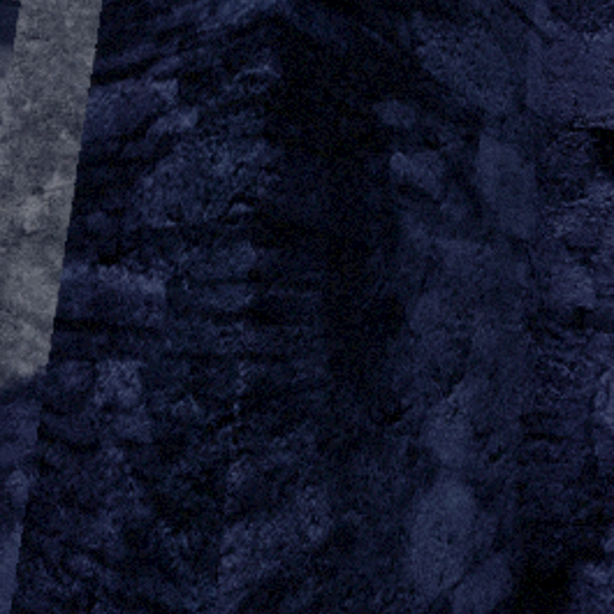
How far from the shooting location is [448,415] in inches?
80.9

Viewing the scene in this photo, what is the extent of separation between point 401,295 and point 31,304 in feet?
11.8

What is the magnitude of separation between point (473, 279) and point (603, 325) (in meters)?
0.65

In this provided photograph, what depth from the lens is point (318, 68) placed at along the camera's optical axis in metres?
1.56

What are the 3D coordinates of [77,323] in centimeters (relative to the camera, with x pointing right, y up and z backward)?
(-50, -2, -176)

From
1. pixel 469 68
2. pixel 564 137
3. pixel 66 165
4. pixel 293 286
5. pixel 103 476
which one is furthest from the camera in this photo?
pixel 66 165

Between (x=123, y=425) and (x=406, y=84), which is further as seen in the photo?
(x=406, y=84)

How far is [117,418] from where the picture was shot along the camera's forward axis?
1627 millimetres

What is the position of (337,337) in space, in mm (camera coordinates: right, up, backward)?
(71, -56, -1643)

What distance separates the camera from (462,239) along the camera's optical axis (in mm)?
2070

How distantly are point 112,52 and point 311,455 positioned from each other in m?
1.07

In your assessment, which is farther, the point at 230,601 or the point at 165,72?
the point at 165,72

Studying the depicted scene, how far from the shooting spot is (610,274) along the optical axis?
2.48 m

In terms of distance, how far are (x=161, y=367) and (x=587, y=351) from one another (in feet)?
5.06

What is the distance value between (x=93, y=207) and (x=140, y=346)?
0.39 meters

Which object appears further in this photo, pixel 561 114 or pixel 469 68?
pixel 561 114

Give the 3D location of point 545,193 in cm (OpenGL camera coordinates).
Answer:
(84, 40, -249)

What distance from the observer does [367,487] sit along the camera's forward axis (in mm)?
1751

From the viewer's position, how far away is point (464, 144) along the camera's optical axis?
2057 mm

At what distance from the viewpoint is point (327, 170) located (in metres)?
1.60

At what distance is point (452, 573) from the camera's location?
6.84ft

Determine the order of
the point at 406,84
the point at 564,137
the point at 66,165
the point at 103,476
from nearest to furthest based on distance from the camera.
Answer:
1. the point at 103,476
2. the point at 406,84
3. the point at 564,137
4. the point at 66,165

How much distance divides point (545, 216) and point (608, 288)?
324 mm
